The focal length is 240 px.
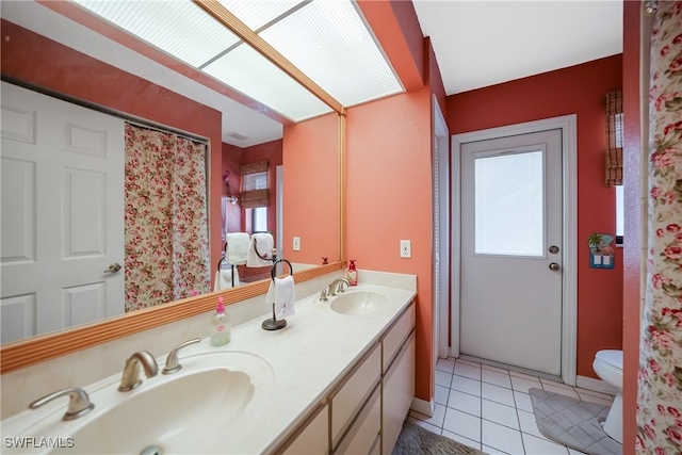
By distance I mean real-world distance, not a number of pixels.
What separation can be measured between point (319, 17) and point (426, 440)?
7.68 ft

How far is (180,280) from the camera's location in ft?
2.82

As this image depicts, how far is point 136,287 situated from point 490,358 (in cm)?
265

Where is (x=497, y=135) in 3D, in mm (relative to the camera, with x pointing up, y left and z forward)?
(808, -1377, 2082)

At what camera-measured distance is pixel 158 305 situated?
77cm

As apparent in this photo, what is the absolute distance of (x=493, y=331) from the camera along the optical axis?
2125 millimetres

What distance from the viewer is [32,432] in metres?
0.48

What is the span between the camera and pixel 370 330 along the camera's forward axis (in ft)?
3.25

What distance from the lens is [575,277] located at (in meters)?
1.82

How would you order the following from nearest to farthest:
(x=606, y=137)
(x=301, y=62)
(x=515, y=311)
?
(x=301, y=62) → (x=606, y=137) → (x=515, y=311)

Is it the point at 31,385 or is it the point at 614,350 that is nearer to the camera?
the point at 31,385

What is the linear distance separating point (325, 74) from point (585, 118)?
1984 mm

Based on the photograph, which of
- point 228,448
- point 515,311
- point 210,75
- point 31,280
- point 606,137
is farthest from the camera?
point 515,311

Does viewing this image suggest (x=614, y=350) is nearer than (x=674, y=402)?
No

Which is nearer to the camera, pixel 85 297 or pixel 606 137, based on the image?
pixel 85 297

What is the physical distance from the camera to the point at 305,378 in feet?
2.20

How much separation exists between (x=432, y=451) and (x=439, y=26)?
2.52 metres

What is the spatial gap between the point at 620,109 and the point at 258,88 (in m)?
2.43

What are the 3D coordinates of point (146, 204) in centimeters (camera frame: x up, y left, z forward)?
(8, 65, 79)

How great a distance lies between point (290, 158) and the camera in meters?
1.46

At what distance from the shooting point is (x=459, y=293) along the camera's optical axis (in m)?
2.25

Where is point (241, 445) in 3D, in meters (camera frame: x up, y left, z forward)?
(-0.43, 0.20, 0.46)

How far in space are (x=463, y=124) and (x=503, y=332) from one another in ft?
6.32
